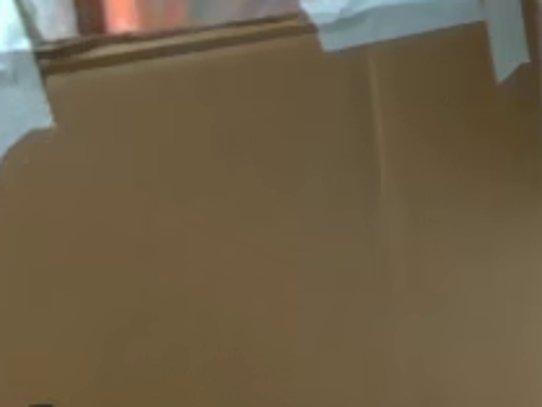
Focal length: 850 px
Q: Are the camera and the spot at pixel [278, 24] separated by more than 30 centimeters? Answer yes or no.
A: yes
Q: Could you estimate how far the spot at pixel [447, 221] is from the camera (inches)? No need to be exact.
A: 28 inches
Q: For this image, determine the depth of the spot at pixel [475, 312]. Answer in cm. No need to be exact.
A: 75 centimeters
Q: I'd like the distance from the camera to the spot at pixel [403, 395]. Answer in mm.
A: 717 millimeters
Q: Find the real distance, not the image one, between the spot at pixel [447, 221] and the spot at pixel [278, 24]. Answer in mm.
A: 233 millimeters
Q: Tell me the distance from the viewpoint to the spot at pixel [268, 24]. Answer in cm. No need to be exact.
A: 61 centimeters
